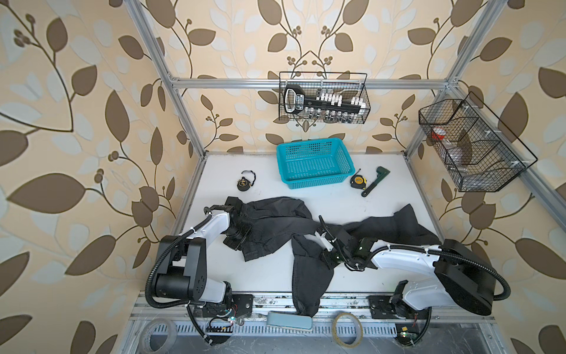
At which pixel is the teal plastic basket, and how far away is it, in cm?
(315, 162), 119.2 cm
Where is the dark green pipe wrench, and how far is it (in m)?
(382, 172), 1.125 m
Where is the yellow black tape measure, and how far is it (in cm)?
(358, 181), 106.9 cm
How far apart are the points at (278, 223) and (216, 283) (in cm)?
31.9
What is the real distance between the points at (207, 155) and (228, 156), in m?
0.124
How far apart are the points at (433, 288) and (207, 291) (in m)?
0.562
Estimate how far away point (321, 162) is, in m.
1.194
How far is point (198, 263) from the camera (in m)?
0.443
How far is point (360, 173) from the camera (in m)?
1.144
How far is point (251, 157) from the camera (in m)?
1.227
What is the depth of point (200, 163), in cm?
124.9
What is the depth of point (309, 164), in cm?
118.3
